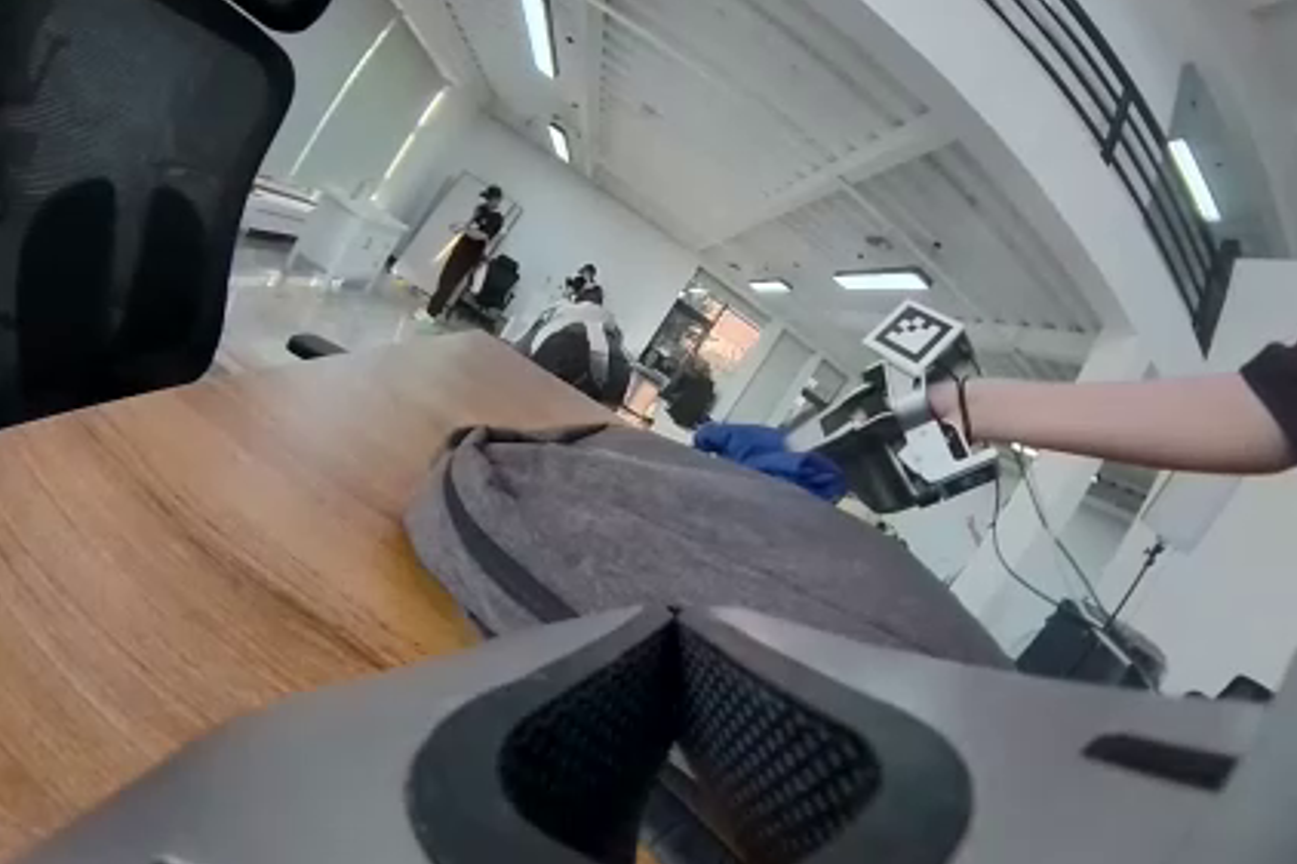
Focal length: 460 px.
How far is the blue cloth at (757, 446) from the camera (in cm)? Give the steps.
Real span ≈ 14.9 cm
Endpoints: (701, 424), (846, 483)
Span in pixels = √((846 - 701)² + (483 - 424)²) = 157 px
Distance from the camera = focal length × real span / span in pixels = 460 × 14.9 / 157 = 43.7 cm
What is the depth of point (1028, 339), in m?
2.936
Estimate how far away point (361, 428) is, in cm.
32.5
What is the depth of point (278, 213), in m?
3.225
